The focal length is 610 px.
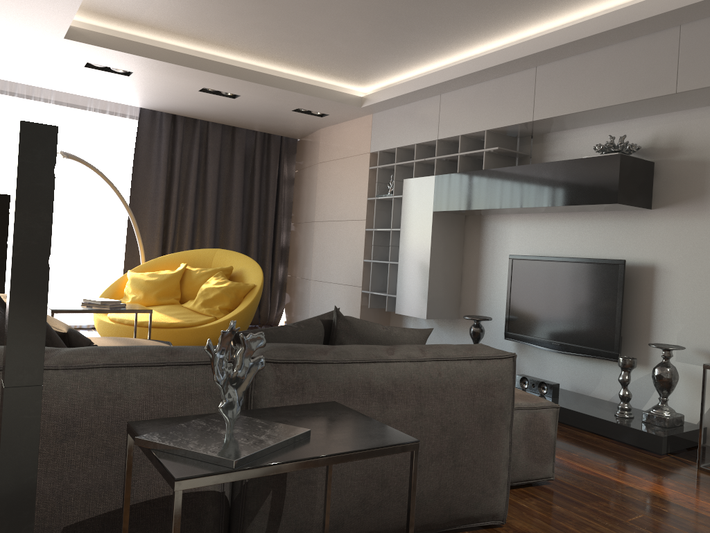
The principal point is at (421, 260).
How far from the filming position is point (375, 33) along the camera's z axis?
4.57 metres

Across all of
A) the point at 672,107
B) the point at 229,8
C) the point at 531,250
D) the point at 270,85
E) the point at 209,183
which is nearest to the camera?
the point at 672,107

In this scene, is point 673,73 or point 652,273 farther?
point 652,273

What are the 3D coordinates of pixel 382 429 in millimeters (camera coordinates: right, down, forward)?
(-107, 451, 1632)

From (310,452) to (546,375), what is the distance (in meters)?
3.62

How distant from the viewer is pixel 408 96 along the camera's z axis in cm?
555

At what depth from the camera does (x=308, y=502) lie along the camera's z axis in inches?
77.9

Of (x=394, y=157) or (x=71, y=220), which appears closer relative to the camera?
(x=394, y=157)

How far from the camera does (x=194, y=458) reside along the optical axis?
51.6 inches

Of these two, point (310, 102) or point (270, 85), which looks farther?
point (310, 102)

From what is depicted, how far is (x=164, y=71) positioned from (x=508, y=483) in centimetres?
459

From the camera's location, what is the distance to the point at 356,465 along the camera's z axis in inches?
80.3

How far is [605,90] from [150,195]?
5.26 metres

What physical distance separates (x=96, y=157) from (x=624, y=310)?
5.93 metres

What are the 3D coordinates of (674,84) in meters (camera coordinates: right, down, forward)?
(1.49, -1.04, 3.61)

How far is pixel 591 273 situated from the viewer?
432cm

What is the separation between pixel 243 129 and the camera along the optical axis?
763 cm

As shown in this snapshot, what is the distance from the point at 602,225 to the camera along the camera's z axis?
14.5 ft

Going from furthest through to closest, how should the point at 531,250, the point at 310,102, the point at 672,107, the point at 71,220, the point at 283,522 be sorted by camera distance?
the point at 71,220 → the point at 310,102 → the point at 531,250 → the point at 672,107 → the point at 283,522

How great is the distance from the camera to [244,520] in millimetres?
1934

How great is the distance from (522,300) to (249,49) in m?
3.07

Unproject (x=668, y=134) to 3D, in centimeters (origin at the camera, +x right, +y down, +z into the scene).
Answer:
(164, -83, 404)

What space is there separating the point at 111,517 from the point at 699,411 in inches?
131
